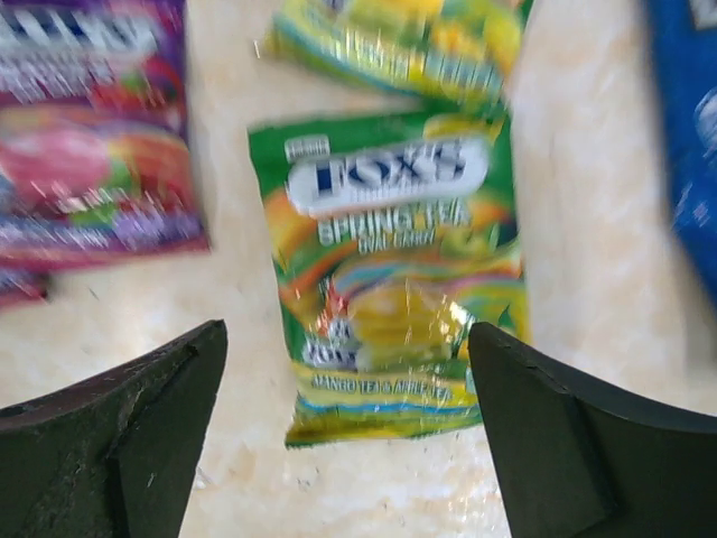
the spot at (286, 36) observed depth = 0.234 m
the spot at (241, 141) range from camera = 0.248 m
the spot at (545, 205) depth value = 0.237 m
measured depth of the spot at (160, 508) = 0.100 m
